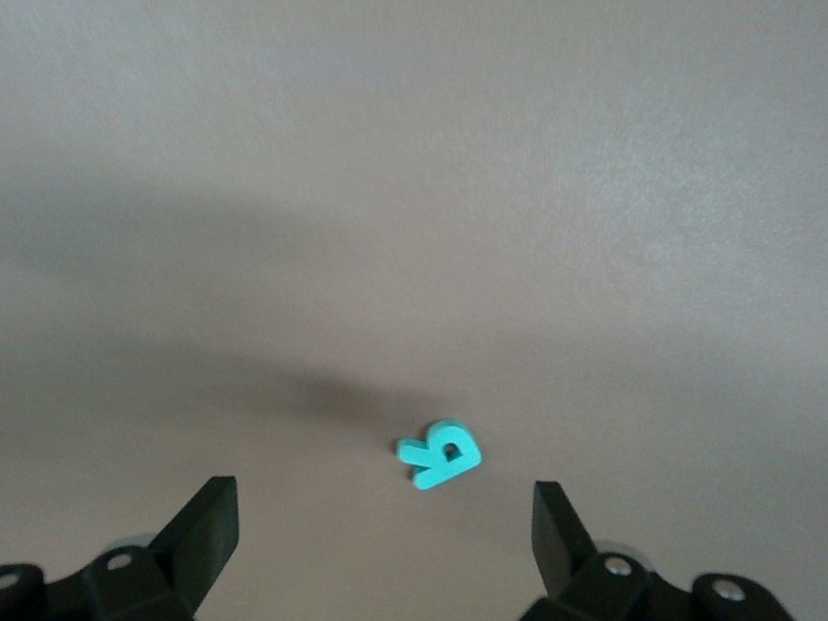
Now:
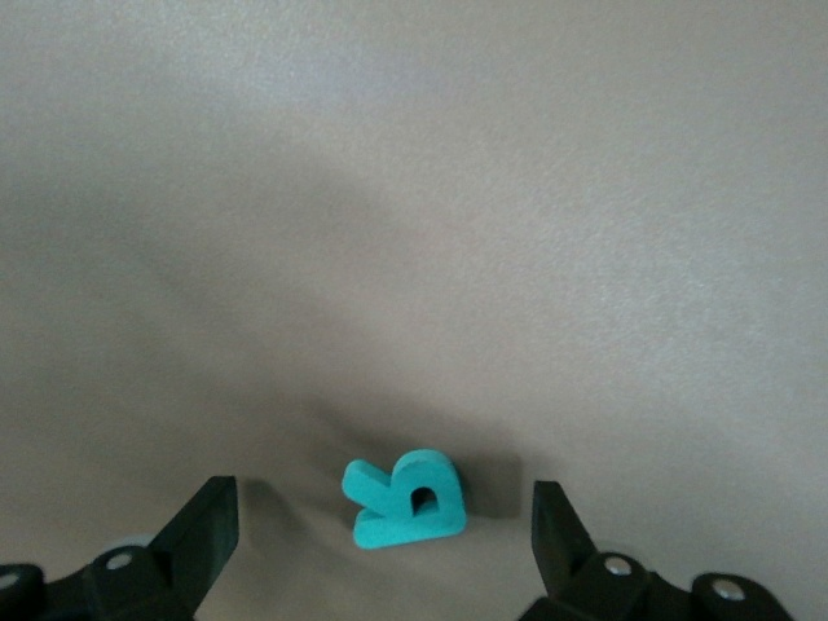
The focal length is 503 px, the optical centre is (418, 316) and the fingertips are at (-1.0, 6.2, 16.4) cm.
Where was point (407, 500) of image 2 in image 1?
[441, 454]
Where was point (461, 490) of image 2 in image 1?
[474, 440]
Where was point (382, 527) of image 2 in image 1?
[430, 474]
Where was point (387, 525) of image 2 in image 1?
[433, 472]
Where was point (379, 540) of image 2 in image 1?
[430, 482]
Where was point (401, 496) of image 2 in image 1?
[437, 452]
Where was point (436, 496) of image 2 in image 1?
[458, 446]
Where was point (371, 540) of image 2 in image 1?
[426, 483]
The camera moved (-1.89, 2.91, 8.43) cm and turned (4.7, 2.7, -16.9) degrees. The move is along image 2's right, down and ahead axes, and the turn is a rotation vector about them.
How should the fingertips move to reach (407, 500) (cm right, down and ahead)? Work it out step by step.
Match in image 1: (441, 454)
Lens distortion: small
Corrected for the turn = (441, 454) rotated by (-4.7, -2.7, 16.9) degrees = (370, 496)
Shift in x = 370 - 407 = -37 px
Pixels from centre = 370 - 418 = -48 px
Depth = (focal length * move right - pixels from centre * move ahead) / shift = (503 * (-1.89) - (-48) * 8.43) / (-37) = (-950.67 - (-404.64)) / (-37) = -546.03 / (-37) = 14.8 cm
Right of the camera = (x - centre x) * depth / focal length = (407 - 418) * 14.8 / 503 = -0.3 cm
Down from the camera = (y - centre y) * depth / focal length = (500 - 316) * 14.8 / 503 = 5.4 cm
Offset = (right, down, depth) - fingertips = (-0.3, 5.4, 14.8) - (-1.0, 6.2, 16.4) = (0.7, -0.8, -1.6) cm
Between the fingers? yes
